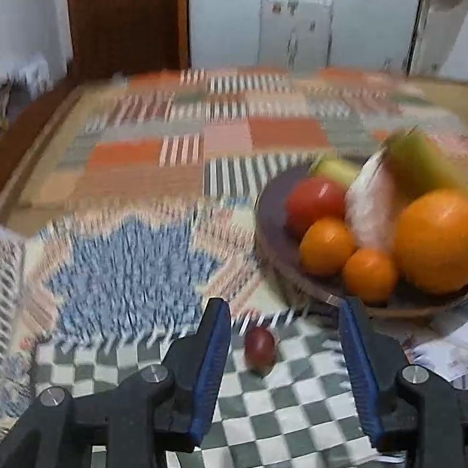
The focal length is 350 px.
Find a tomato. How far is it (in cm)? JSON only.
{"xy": [316, 199], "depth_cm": 24.6}
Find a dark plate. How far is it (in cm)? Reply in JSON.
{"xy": [278, 248], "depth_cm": 24.5}
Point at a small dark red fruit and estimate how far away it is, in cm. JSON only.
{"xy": [258, 338], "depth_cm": 19.5}
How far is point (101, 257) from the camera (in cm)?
25.5
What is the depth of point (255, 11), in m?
1.787
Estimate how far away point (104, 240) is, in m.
0.271
